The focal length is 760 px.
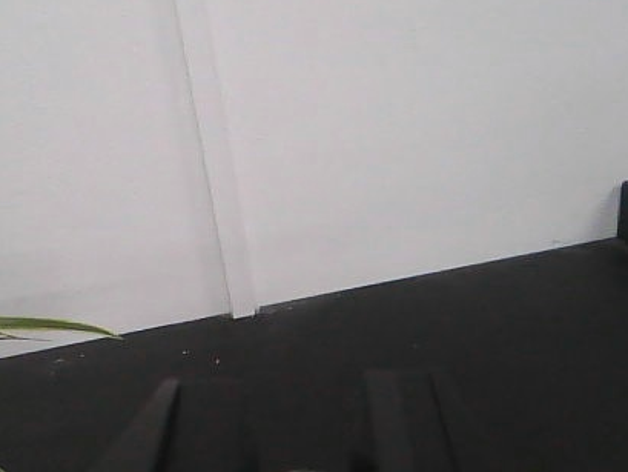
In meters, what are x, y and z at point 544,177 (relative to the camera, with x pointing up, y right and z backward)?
(0.064, 0.253, -0.837)

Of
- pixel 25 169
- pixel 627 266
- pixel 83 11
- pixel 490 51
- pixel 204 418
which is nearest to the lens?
pixel 204 418

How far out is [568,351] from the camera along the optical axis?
0.703 meters

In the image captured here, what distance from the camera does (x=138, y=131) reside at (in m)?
0.724

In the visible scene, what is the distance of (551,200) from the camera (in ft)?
2.793

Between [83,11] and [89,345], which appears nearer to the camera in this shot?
[83,11]

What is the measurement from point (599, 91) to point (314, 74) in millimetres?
308

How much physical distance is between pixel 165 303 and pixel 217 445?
2.377 ft

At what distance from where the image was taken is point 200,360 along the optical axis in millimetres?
749

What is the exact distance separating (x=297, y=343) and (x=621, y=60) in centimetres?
44.4

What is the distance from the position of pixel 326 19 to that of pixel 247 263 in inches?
10.37

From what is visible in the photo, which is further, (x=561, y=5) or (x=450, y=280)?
(x=450, y=280)

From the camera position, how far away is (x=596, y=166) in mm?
844

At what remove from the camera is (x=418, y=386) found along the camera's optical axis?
11.1 cm

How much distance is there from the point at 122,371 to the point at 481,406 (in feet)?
1.139

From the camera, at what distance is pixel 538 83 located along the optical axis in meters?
0.788

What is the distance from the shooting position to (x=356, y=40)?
731 millimetres

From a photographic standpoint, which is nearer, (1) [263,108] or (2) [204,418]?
(2) [204,418]

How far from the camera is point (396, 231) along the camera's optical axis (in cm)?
82.8

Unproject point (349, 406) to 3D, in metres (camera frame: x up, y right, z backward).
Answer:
(-0.151, 0.032, -0.667)

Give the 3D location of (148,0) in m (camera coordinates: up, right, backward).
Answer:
(0.209, -0.148, -0.677)

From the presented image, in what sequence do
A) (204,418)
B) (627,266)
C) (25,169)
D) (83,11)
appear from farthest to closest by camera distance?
(627,266) > (25,169) > (83,11) > (204,418)

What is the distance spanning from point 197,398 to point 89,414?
0.627 m
